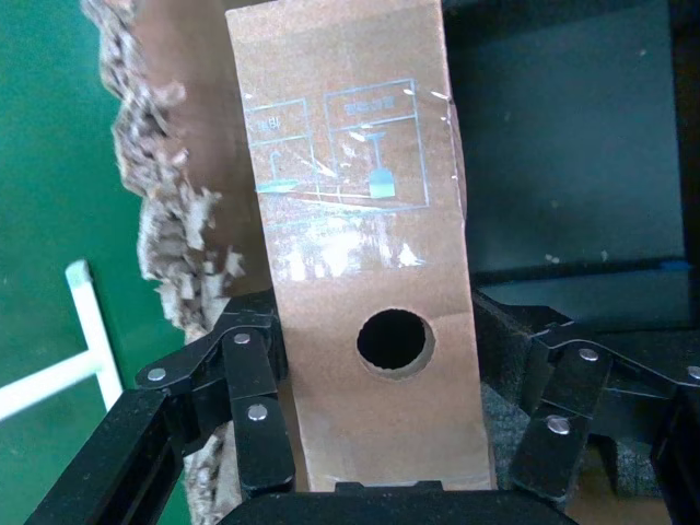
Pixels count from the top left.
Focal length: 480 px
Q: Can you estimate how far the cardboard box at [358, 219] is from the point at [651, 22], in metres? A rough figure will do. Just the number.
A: 0.22
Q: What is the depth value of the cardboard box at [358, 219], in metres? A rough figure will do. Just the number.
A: 0.13
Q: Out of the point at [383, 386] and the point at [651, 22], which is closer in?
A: point at [383, 386]
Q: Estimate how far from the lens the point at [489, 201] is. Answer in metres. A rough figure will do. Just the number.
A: 0.29
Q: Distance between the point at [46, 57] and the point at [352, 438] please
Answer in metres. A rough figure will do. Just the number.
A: 0.32
